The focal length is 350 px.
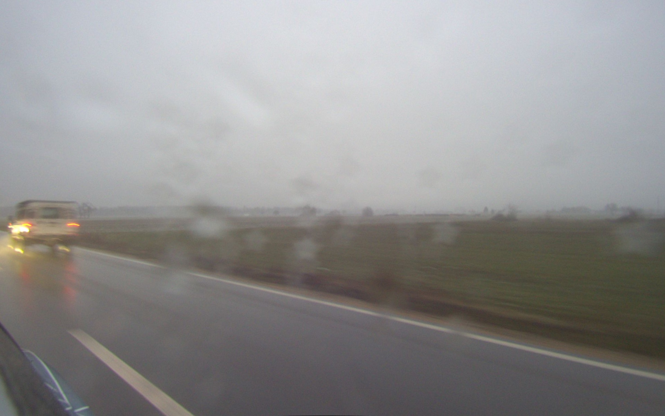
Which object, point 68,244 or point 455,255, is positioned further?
point 455,255

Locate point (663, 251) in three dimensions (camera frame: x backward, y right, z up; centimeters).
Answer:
(-2185, 2127, -275)

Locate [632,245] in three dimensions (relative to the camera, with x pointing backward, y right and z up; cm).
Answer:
(-2626, 2323, -288)

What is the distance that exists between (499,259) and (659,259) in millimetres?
8560

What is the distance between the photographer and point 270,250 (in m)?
24.5

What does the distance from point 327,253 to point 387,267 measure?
593cm

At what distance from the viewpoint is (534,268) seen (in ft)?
49.0

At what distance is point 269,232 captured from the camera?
47976mm

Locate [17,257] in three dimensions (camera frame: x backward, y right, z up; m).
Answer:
(-12.50, -11.20, -1.79)

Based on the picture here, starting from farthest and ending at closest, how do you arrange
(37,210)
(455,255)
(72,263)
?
(455,255) → (37,210) → (72,263)

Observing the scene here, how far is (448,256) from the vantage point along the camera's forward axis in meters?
19.7

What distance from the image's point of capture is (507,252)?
21.6 metres

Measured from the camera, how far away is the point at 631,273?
44.6 feet

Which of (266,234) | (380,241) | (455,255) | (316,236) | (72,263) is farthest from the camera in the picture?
(266,234)

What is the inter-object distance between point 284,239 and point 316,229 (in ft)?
60.3

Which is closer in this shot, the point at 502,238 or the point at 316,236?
the point at 502,238

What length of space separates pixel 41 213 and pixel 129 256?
3.50 meters

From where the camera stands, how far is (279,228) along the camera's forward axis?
56633mm

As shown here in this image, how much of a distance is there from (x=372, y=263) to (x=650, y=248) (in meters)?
21.1

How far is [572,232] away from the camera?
132ft

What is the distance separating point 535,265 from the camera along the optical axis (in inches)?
627

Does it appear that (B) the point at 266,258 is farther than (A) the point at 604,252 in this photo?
No

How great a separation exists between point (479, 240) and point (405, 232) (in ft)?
45.2
